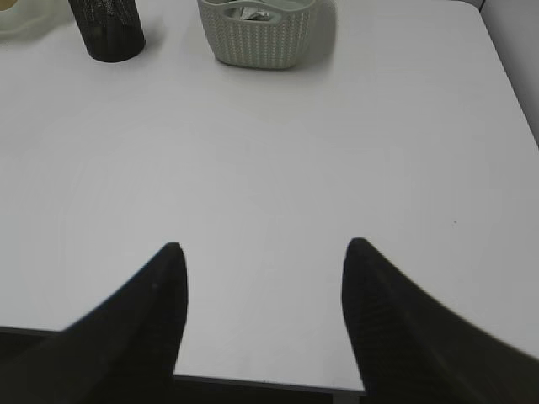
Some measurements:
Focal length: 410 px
**Question:** Determine the lateral and vertical displacement of the end effector required to align it with the basket at [274, 44] in the end effector's frame.
(a) 16 mm right, 24 mm up
(b) 16 mm right, 24 mm down
**Answer:** a

**Question:** how far till the fingertips are even with the basket at [274, 44]
(a) 210 mm
(b) 421 mm
(c) 1686 mm
(d) 843 mm
**Answer:** b

